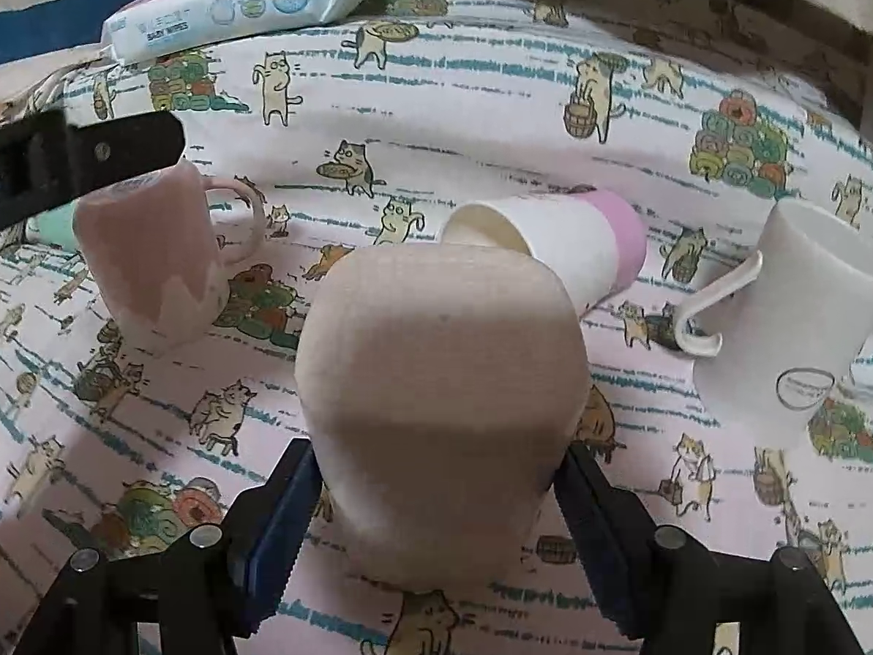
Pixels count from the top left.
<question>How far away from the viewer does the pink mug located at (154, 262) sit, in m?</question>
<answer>0.200 m or so.</answer>
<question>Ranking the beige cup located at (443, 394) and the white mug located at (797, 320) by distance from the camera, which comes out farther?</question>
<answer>I think the white mug.</answer>
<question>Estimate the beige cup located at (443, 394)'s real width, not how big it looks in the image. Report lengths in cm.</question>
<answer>Just about 6.0 cm.</answer>
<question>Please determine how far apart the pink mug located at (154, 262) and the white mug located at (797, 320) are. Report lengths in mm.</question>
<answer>Somewhere around 312 mm.</answer>
